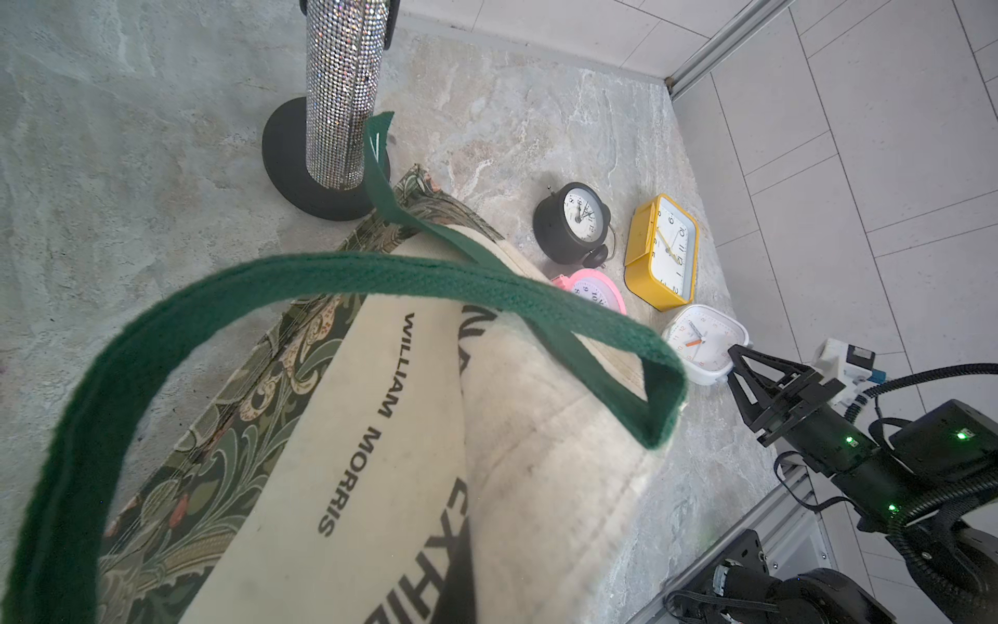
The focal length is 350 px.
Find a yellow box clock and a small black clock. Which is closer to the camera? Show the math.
Yellow box clock: at (660, 263), depth ≈ 49.1 cm
Small black clock: at (569, 215), depth ≈ 43.1 cm
Comparison: 43.1 < 49.1
Closer: small black clock
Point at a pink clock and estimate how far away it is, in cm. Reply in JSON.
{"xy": [587, 282], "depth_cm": 43.3}
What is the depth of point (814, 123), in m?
0.540
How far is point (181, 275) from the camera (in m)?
0.271
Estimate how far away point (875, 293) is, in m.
0.512
